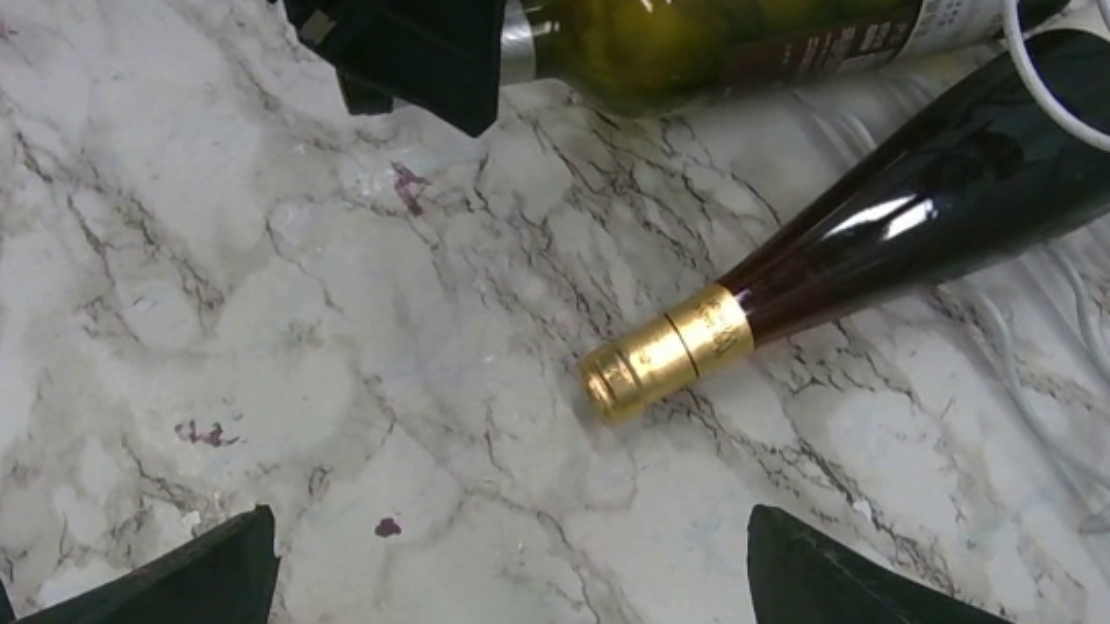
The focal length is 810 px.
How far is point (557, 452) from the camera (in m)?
0.32
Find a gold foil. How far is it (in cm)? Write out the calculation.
Pixel: (705, 334)
Edges: (590, 397), (743, 311)
Size in pixels = √((743 - 590)² + (397 - 311)²) = 176 px
Real size ≈ 6.4 cm
Depth = focal length · real size / size in pixels = 810 · 6.4 / 176 = 29.5 cm
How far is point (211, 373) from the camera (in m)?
0.33
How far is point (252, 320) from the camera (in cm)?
33.2
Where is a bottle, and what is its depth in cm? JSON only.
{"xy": [979, 180], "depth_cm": 28.8}
